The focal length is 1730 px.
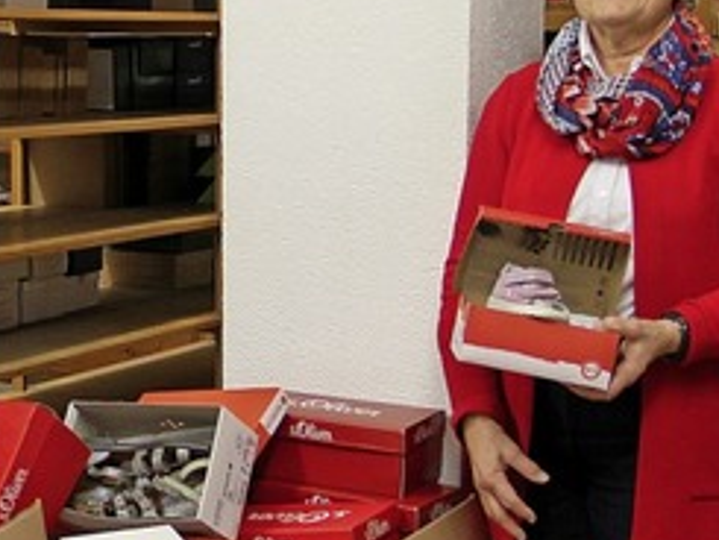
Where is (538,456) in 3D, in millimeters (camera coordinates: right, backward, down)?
(238, -2341, 250)

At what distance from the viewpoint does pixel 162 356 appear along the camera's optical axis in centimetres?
544

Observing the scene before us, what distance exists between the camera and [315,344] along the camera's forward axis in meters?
2.58

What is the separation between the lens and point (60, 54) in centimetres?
475

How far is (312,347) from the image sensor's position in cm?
258

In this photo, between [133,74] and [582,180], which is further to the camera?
[133,74]

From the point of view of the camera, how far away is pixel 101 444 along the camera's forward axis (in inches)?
89.4

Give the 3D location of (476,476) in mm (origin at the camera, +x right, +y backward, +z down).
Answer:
(153, -2285, 272)

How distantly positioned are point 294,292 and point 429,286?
211mm

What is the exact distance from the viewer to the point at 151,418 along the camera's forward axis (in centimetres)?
228

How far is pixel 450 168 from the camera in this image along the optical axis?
2.47 meters

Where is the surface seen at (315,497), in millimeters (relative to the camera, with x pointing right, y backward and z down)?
(-58, -2282, 301)

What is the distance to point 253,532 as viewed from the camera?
85.4 inches

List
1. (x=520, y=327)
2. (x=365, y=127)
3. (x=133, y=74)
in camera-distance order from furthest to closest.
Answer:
(x=133, y=74)
(x=365, y=127)
(x=520, y=327)

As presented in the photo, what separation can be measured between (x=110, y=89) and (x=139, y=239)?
542mm

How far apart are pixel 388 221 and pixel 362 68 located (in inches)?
8.7

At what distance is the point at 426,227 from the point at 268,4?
398mm

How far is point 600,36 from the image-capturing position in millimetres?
2246

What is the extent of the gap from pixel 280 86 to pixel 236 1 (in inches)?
5.6

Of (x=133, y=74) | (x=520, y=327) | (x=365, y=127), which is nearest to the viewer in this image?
(x=520, y=327)

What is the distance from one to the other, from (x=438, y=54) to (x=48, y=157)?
2.99 m

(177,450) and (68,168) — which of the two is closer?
(177,450)
